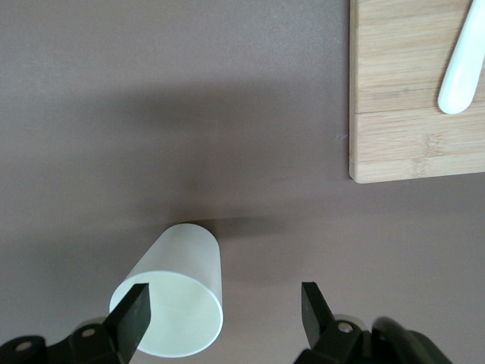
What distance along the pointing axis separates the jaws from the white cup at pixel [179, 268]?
around 0.026 m
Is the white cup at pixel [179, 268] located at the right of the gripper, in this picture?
no
